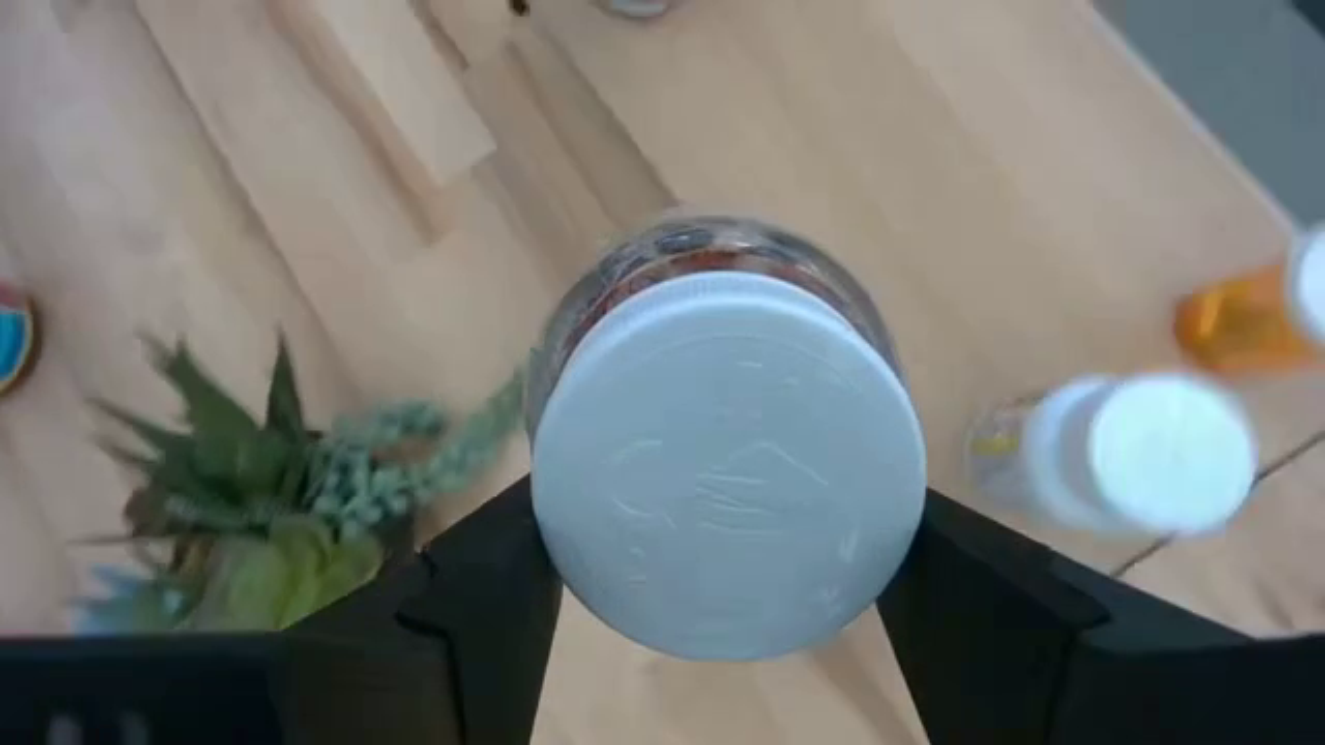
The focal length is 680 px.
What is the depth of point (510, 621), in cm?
7.6
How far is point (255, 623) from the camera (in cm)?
26.4
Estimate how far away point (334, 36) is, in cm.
39.0
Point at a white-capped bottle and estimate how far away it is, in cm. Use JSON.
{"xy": [1114, 456], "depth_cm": 18.8}
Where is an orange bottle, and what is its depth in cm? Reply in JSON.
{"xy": [1249, 328], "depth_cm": 24.0}
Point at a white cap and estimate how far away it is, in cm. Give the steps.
Pixel: (729, 443)
Opposite edges: (559, 380), (899, 560)
Apparent size = √((899 - 559)² + (560 - 380)²) = 385 px
Physical size ≈ 4.9 cm
Depth = focal length · physical size / apparent size = 680 · 4.9 / 385 = 8.7 cm
